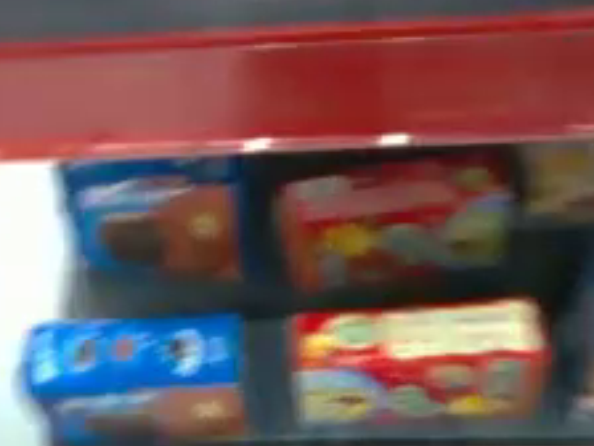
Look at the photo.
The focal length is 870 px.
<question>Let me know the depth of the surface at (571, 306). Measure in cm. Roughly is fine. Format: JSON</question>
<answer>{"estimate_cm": 56}</answer>
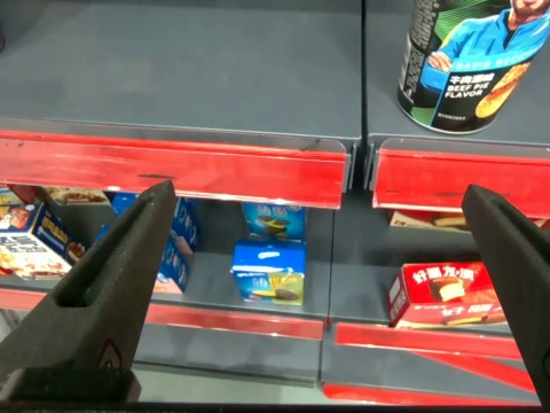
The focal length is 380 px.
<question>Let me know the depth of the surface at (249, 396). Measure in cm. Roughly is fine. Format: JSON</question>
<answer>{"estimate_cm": 89}</answer>
